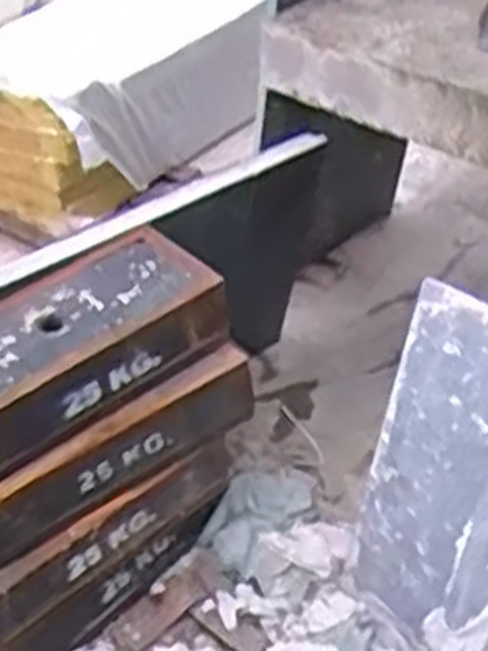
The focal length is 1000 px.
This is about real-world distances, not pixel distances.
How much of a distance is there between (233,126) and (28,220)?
621mm

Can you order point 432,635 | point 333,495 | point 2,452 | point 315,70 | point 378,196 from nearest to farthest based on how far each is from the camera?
point 2,452 → point 432,635 → point 315,70 → point 333,495 → point 378,196

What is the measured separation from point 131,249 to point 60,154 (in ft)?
3.094

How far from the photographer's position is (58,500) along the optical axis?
4.929ft

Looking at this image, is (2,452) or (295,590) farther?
(295,590)

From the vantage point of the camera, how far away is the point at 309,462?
196.4cm

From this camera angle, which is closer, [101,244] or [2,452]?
[2,452]

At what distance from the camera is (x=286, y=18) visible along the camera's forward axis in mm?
1799

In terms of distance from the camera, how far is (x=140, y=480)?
1576 millimetres

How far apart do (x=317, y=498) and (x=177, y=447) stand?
1.351ft

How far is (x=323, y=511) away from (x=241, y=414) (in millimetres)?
324

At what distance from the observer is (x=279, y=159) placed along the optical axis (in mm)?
1799

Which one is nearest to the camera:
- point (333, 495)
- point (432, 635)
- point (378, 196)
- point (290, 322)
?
point (432, 635)

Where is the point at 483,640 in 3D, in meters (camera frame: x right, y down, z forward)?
(0.368, 0.483, 1.526)

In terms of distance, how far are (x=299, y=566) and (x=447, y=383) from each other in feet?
1.558

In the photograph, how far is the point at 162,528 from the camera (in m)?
1.651

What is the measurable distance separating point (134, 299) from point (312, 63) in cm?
54.4

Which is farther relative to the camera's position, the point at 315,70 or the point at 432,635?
the point at 315,70

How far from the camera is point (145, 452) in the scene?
1.553 metres

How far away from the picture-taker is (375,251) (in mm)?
2480

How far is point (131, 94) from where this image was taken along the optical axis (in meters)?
2.438

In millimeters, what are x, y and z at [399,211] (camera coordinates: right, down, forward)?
(393, -287, 2534)

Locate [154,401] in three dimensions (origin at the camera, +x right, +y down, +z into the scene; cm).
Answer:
(-13.8, 11.6, 153.7)
